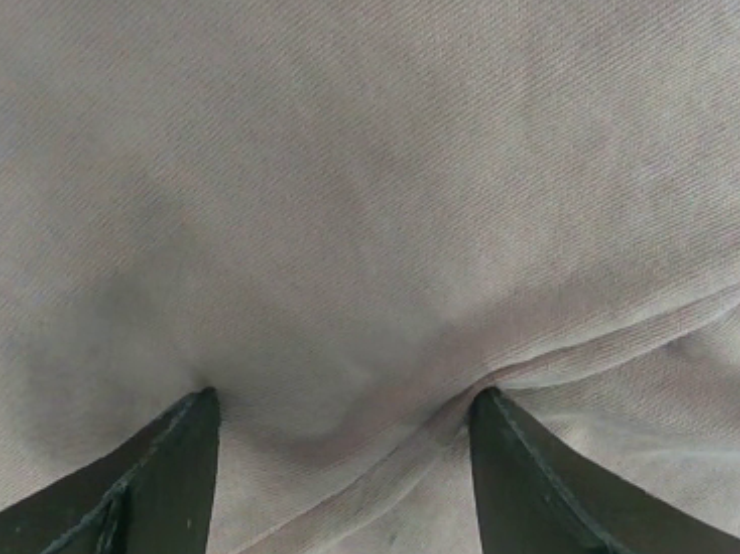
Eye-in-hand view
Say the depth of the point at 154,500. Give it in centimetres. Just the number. 9.9
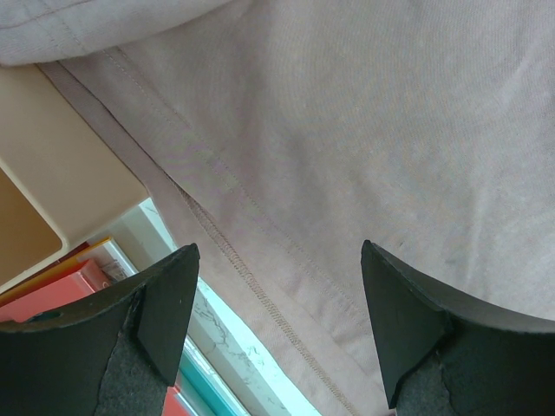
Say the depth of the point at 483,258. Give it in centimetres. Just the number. 18.7
